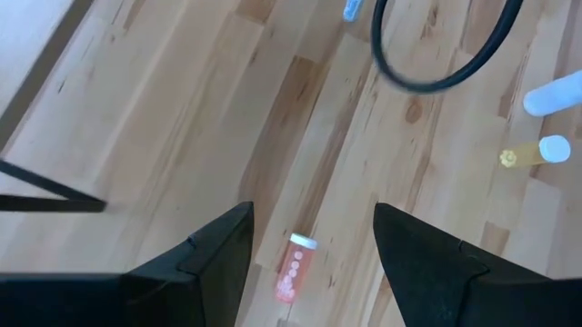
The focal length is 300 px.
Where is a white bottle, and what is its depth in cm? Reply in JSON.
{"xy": [552, 98], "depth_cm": 32.7}
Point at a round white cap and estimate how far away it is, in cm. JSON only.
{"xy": [555, 144], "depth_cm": 28.5}
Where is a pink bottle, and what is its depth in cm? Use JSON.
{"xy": [302, 245], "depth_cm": 30.1}
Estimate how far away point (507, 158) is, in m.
0.343
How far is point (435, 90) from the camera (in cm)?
35.1
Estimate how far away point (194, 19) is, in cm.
33.3
